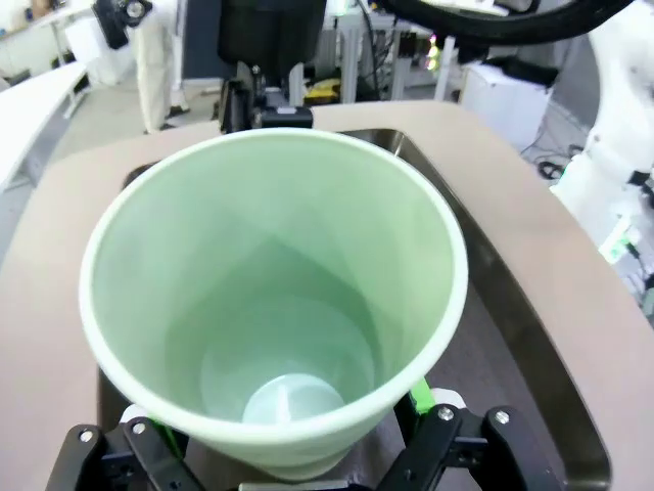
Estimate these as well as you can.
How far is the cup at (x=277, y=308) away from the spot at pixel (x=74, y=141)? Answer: about 262.0 centimeters
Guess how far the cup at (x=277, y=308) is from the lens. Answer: about 15.7 centimeters
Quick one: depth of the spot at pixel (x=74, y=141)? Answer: about 205.0 centimeters
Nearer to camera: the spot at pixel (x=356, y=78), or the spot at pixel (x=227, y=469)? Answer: the spot at pixel (x=227, y=469)
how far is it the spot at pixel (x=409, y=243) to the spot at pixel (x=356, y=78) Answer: about 179.2 centimeters
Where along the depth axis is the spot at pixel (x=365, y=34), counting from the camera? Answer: about 164.4 centimeters
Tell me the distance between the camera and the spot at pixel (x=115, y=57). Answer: about 258.6 centimeters
